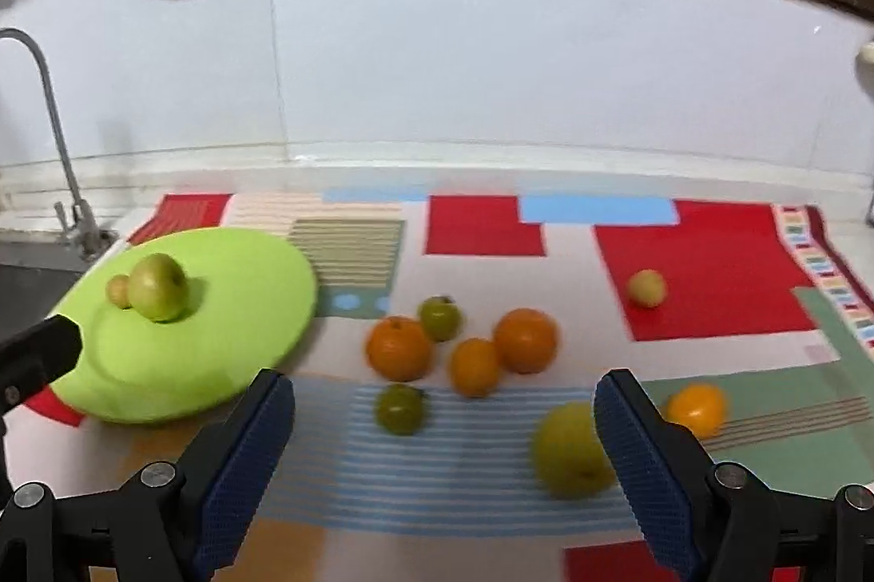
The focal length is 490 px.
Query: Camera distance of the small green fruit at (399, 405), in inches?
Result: 10.0 inches or so.
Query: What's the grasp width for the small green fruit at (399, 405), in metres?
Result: Roughly 0.027 metres.
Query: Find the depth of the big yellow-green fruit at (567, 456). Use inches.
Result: The camera is 8.1 inches from the big yellow-green fruit at (567, 456).
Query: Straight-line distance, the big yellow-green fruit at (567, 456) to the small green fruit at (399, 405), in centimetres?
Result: It comes to 9.4 centimetres.
